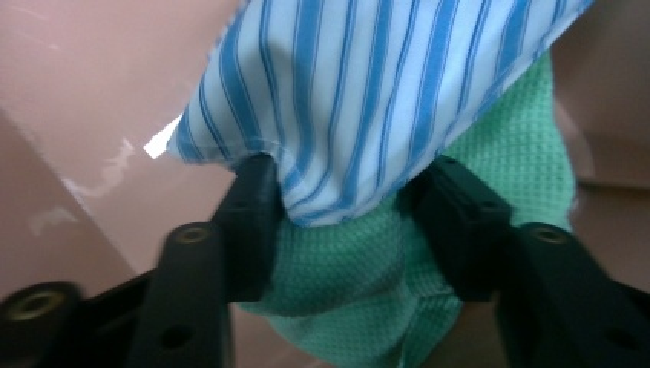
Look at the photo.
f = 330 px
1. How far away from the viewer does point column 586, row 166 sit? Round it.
about 13 centimeters
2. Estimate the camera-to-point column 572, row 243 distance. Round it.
about 7 centimeters
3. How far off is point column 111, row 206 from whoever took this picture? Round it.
about 14 centimeters
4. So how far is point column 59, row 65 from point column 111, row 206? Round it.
about 6 centimeters
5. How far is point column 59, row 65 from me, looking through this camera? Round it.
about 13 centimeters
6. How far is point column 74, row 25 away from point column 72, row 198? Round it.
about 7 centimeters
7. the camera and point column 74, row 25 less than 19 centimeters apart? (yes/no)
yes
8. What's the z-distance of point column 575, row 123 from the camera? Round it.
about 13 centimeters
